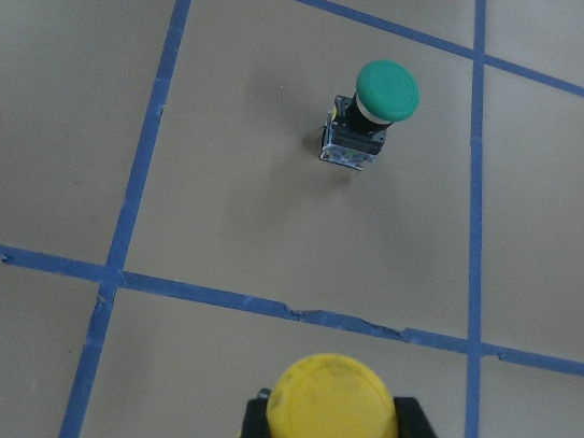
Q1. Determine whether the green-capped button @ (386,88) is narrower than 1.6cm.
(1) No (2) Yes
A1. 1

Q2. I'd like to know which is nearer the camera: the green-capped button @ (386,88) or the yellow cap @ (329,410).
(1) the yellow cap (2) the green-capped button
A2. 1

